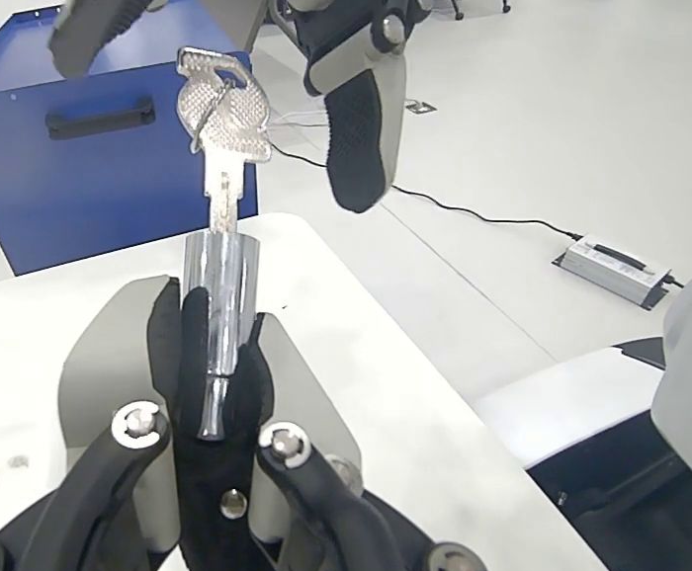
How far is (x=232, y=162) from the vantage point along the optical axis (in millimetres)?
129

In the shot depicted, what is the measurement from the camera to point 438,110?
8.874ft

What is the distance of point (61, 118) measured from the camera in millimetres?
550

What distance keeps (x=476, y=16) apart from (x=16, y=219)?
430.9 cm

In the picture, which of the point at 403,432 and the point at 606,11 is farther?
the point at 606,11

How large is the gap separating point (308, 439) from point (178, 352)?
39mm

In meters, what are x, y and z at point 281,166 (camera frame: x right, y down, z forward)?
(-0.287, -0.536, 2.177)

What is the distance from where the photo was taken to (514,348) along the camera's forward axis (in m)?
1.431

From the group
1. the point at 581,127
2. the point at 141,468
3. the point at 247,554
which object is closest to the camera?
the point at 141,468

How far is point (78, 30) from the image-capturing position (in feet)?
0.370

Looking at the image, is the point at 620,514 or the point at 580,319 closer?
the point at 620,514

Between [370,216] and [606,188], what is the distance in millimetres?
945

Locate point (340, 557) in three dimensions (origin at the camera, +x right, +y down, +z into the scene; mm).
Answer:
(0, 40, 69)

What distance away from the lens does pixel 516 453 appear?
73.2 cm

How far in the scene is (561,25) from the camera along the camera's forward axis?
3907mm

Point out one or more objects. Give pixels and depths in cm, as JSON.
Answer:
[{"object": "key", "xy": [221, 119], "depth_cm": 13.1}, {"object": "lock", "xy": [226, 280], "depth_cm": 10.8}]

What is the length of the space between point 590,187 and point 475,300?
90.1 centimetres

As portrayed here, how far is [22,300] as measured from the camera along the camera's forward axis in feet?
1.726
